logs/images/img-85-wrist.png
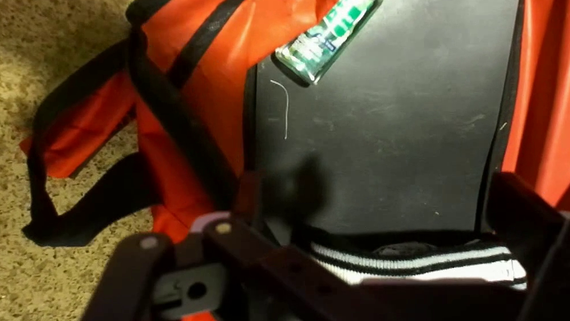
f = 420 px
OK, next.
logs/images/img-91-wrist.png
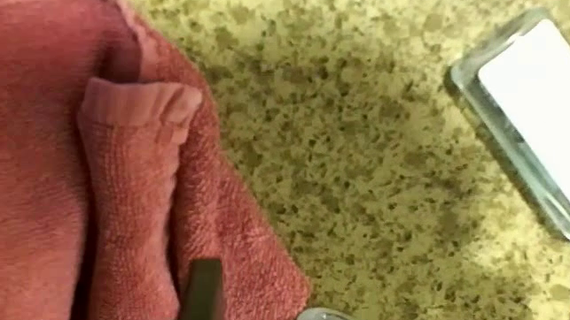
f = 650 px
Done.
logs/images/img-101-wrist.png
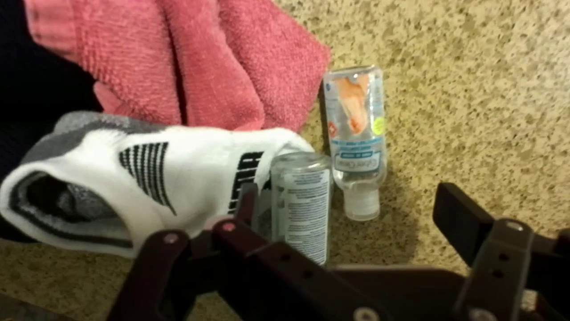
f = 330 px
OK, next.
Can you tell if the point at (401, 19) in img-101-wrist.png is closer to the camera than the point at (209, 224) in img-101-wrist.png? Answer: Nope.
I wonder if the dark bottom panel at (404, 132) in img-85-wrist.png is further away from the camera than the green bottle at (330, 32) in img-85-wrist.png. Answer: Yep.
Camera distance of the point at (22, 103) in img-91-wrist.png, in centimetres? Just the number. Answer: 21.5
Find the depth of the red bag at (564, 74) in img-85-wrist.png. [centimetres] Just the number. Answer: 32.1
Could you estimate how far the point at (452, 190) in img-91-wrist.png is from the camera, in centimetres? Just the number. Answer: 25.9
